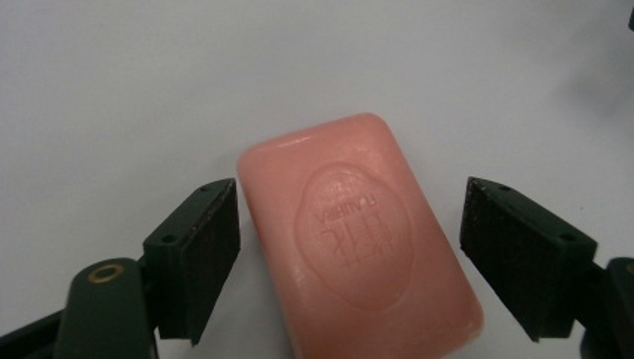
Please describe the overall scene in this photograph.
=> A pink bar of soap with rounded corners and an embossed oval design rests on a plain, pale surface. Two dark gripper fingers extend into view from the left and right, with the bar lying between them. A shadow is visible on the surface toward the upper right.
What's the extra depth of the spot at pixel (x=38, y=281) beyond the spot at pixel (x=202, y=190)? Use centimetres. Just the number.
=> 2.1
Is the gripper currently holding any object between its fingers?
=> No, the gripper's fingers are open and do not appear to be holding anything.
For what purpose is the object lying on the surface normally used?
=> It is normally used with water for washing the hands or body.
